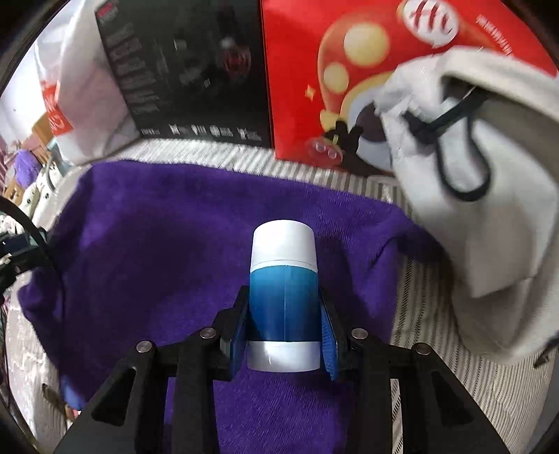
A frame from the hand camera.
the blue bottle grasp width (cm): 3.5
